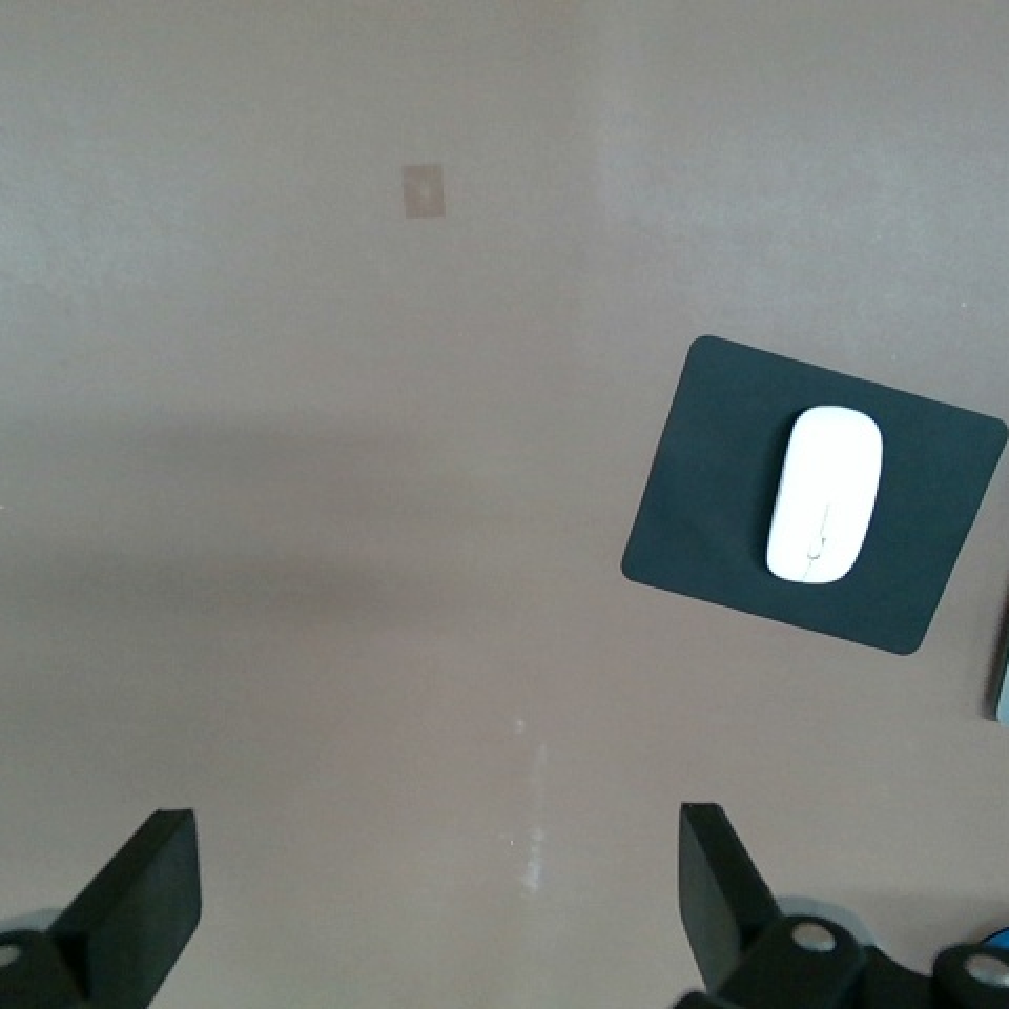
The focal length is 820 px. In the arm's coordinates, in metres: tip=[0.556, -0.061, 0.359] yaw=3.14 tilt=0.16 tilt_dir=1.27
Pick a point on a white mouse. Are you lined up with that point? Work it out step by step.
White mouse: at (835, 450)
Where the gripper would land: (505, 472)
Gap right in the picture ≈ 0.200 m
Gap up in the picture ≈ 0.015 m
Picture right, in the arm's axes = (cos(yaw), sin(yaw)) = (cos(3.14), sin(3.14)) = (-1.000, 0.002)
Picture up, in the arm's axes = (-sin(yaw), cos(yaw)) = (-0.002, -1.000)
Move = gap right · picture right + gap up · picture up = 0.200 · (-1.000, 0.002) + 0.015 · (-0.002, -1.000) = (-0.200, -0.015) m
Target = tip + move = (0.556, -0.061) + (-0.200, -0.015) = (0.356, -0.076) m
Distance to move = √((-0.200)² + (-0.015)²) = 0.201 m
Lined up (within 0.02 m)? 0.201 ≥ 0.02, so no
